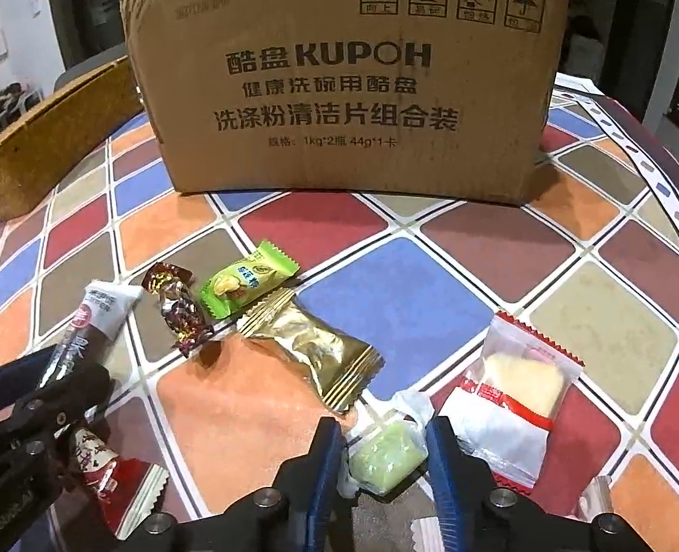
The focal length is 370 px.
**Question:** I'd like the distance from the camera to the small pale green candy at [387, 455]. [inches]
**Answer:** 4.2 inches.

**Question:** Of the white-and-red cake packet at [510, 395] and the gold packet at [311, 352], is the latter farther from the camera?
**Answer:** Yes.

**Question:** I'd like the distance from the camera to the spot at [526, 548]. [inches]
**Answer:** 2.0 inches.

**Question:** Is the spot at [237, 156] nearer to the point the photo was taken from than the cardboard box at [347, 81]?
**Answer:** No.

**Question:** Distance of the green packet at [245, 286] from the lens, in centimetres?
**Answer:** 15.9 centimetres.

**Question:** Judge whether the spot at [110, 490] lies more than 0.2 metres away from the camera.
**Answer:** No.

